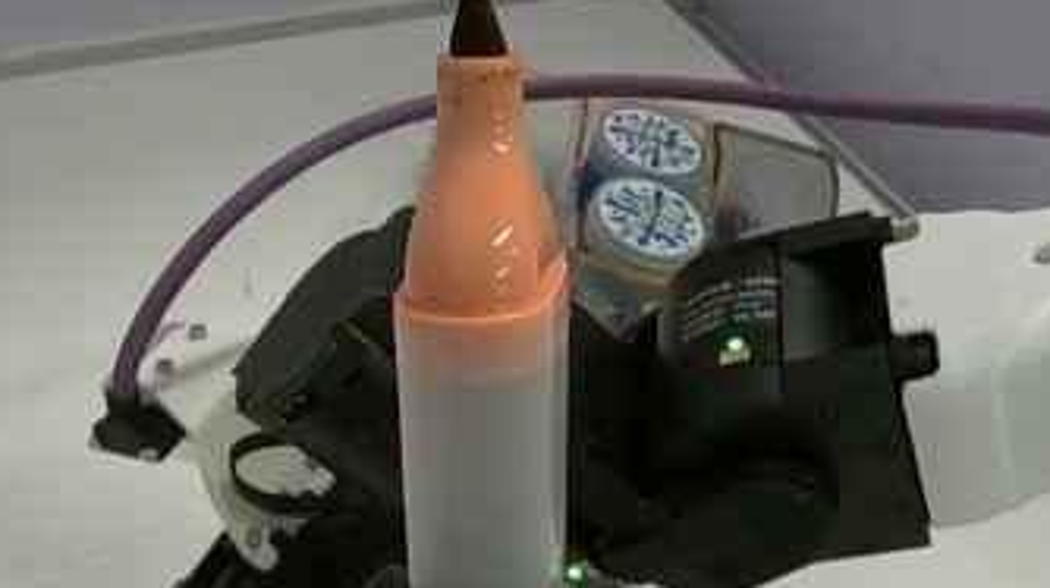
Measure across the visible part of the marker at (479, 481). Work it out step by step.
True span ~ 1.4 cm
Edge pixels: (403, 481), (564, 481)
Span in the image = 564 - 403 = 161 px
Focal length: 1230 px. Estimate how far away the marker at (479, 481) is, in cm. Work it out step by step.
Distance = focal length * true span / span in the image = 1230 * 1.4 / 161 = 10.7 cm
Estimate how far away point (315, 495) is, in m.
0.357
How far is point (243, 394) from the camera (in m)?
0.307
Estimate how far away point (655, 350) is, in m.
0.342
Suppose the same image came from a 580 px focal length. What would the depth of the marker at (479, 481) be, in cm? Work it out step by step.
Distance = focal length * true span / span in the image = 580 * 1.4 / 161 = 5.0 cm
